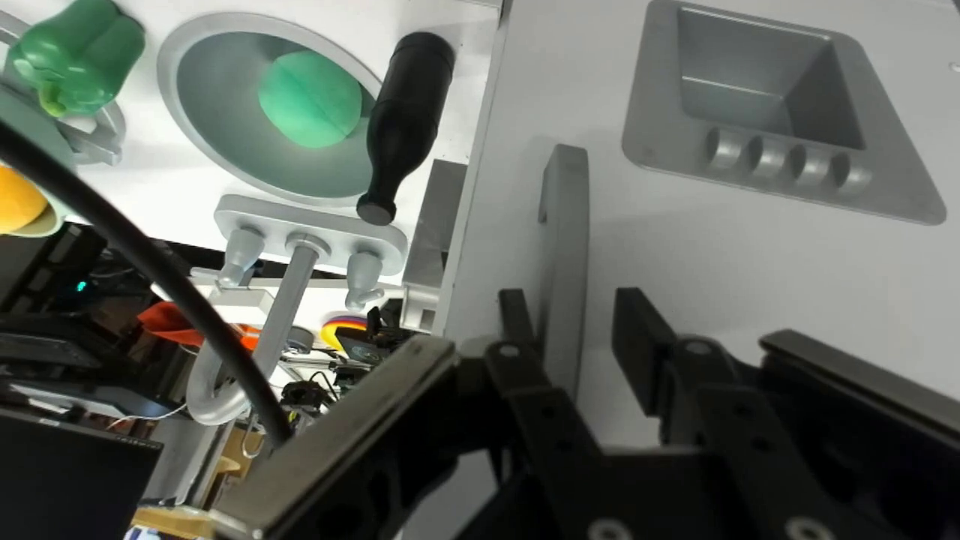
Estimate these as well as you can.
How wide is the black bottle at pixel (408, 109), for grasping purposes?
Around 1.3 inches, I'd say.

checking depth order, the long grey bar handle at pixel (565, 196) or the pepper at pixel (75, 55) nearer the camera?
Pretty sure it's the long grey bar handle.

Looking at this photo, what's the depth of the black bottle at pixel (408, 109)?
10.3 inches.

